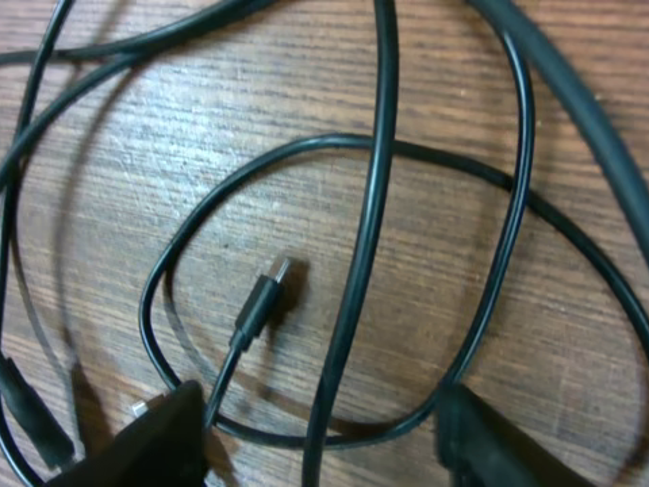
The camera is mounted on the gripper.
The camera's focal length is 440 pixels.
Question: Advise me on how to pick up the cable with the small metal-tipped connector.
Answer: Grip its plastic housing, not the metal tip.

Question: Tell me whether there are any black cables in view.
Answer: Yes, there are.

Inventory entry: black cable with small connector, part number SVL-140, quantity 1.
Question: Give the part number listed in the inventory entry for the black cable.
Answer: The part number listed is SVL-140.

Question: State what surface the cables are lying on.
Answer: A brown wood-grain surface.

Question: Can you tell me whether the small plug at pixel x=260, y=305 or the spot at x=81, y=150 is closer to the camera?
Answer: The small plug at pixel x=260, y=305.

